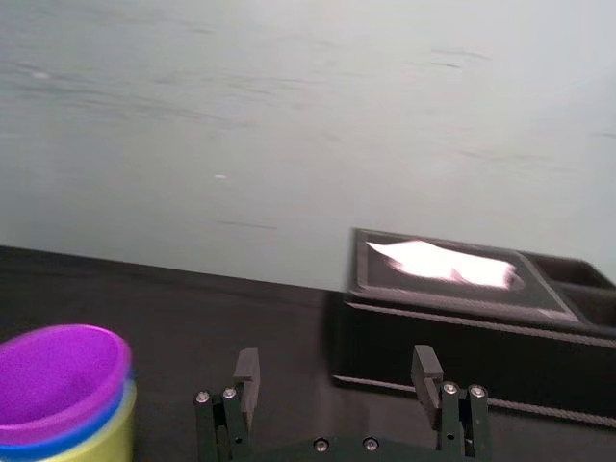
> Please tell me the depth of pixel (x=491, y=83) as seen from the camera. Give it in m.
0.567 meters.
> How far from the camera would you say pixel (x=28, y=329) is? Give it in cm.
34.3 centimeters.
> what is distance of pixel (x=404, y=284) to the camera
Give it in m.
0.299 meters.
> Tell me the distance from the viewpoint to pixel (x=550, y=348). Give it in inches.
10.9 inches.
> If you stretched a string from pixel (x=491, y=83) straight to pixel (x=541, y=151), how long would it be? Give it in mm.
138 millimeters.
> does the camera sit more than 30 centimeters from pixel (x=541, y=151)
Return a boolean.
True
